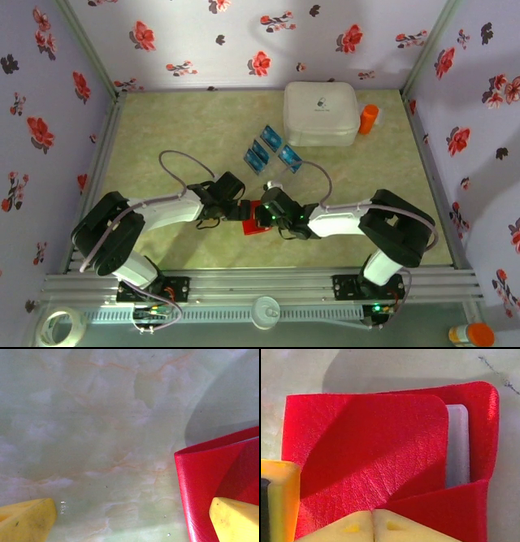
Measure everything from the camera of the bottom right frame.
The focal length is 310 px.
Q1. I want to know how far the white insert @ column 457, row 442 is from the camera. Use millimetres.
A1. Somewhere near 87 mm.

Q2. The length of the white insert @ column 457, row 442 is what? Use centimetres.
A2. About 2.3 cm, I think.

